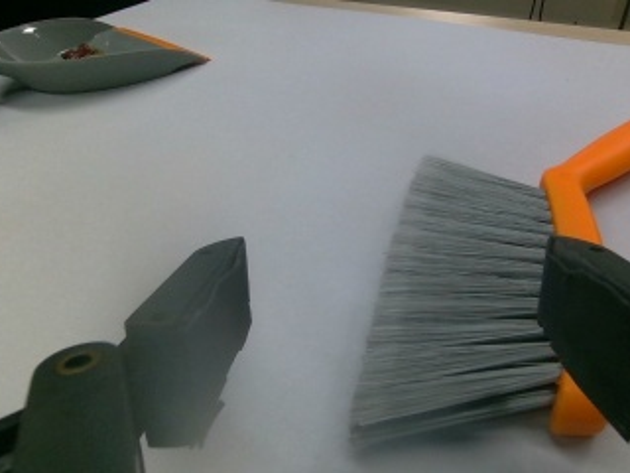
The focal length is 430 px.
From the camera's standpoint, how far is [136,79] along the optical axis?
370mm

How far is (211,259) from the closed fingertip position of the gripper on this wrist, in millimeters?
46

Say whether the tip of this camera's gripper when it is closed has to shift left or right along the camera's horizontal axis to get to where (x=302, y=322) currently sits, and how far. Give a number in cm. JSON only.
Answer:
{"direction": "left", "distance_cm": 2.4}

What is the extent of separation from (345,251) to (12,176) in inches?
8.80

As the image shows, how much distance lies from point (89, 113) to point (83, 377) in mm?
331

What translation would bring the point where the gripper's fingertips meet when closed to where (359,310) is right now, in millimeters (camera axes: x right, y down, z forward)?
(-2, 22, 52)

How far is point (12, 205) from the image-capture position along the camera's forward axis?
0.25m

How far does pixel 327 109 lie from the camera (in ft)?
0.96

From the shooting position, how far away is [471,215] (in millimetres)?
183

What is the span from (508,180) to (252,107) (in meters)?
0.19

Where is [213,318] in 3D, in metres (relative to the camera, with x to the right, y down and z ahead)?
(-0.017, 0.014, 0.077)

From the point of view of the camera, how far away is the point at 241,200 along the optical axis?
0.23m

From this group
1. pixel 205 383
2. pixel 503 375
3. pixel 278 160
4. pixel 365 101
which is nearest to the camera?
pixel 205 383

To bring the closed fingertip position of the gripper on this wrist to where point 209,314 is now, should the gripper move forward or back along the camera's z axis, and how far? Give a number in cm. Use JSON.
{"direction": "back", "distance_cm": 3.5}

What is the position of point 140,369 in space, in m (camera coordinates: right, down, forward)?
(-0.026, 0.020, 0.068)

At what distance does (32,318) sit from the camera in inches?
7.38

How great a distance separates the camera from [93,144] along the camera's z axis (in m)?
0.30

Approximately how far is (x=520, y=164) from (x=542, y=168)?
1.1cm

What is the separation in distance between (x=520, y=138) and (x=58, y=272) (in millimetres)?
247

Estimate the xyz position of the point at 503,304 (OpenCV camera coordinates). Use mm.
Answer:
(66, 24, 145)

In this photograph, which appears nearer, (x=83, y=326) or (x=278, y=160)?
(x=83, y=326)

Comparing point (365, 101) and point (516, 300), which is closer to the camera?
point (516, 300)

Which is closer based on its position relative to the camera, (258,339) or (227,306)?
(227,306)

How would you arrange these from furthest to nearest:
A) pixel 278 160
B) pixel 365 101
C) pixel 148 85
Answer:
pixel 148 85
pixel 365 101
pixel 278 160

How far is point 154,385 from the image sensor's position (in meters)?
0.07

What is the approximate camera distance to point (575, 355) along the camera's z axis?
0.255ft

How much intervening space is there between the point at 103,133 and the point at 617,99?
34.3 cm
